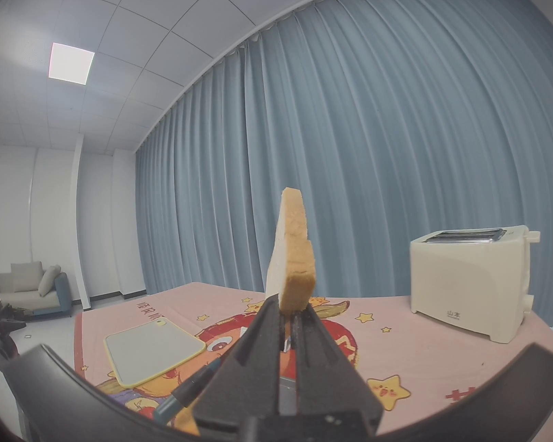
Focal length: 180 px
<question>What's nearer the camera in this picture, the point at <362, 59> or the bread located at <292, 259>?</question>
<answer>the bread located at <292, 259></answer>
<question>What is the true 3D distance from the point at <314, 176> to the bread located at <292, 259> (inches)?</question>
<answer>37.8 inches</answer>
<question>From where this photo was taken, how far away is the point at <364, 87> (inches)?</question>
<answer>29.1 inches</answer>
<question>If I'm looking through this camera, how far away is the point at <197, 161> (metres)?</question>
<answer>1.626 metres</answer>
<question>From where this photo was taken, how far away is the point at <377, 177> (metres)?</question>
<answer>0.782 metres</answer>
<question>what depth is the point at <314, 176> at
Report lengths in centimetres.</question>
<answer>97.2 centimetres</answer>
